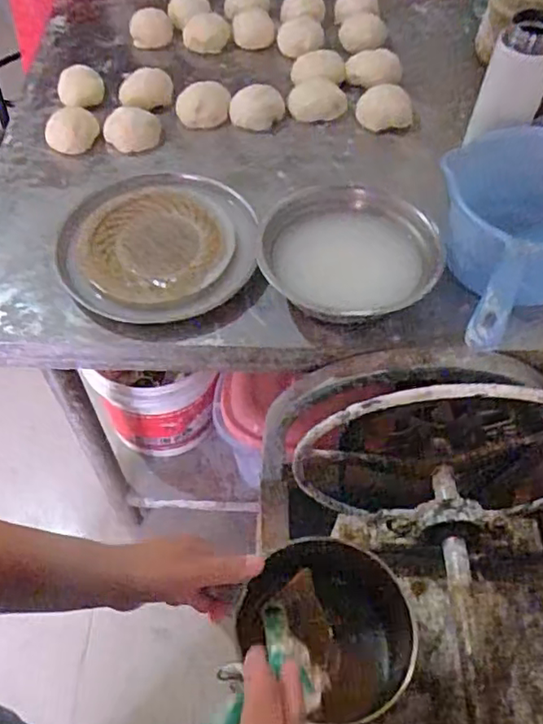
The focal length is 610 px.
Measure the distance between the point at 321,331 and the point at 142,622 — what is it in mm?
895

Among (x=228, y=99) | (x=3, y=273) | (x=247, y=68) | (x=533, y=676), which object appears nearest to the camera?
(x=533, y=676)

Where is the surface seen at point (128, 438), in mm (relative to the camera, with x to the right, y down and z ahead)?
(-296, 158, 1216)

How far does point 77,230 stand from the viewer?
0.73 meters

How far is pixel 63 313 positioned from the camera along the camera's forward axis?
66.7 centimetres

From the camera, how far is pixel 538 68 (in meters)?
0.72

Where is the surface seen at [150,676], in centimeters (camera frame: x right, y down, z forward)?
(-26.0, 67.2, 124.2)

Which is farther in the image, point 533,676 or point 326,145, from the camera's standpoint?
point 326,145

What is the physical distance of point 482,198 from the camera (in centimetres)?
72.2

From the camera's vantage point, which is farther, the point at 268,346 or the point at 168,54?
the point at 168,54

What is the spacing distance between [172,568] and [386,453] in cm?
29.1

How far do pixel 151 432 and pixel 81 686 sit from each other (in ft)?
1.91

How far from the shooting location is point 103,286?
0.69m

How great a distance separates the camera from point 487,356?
0.66 metres

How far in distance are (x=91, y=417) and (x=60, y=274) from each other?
1.194 ft

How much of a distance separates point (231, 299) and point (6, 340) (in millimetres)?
256

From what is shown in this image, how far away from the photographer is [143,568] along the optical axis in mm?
444

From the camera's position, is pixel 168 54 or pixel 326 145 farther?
pixel 168 54

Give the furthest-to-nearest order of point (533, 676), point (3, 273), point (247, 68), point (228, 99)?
1. point (247, 68)
2. point (228, 99)
3. point (3, 273)
4. point (533, 676)

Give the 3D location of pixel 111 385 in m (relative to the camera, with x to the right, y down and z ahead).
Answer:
(-0.284, 0.042, 1.046)

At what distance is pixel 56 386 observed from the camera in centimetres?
83.9

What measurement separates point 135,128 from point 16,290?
318mm

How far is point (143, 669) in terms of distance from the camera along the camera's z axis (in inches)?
49.03
